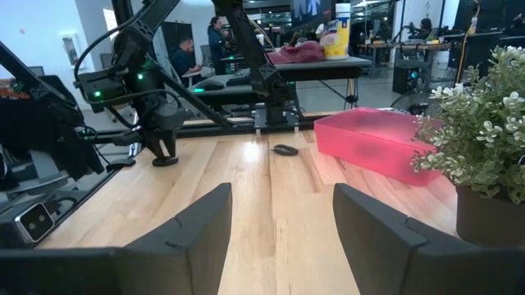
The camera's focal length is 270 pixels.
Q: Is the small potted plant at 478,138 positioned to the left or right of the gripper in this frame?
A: Right.
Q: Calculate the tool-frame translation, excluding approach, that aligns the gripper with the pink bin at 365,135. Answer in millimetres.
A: Right 181 millimetres, down 91 millimetres.
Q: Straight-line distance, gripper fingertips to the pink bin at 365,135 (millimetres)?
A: 420 millimetres.
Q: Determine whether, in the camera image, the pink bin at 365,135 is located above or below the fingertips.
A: Above.
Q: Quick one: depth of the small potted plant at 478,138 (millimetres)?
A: 229 millimetres.
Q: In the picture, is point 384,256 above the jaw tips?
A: No.
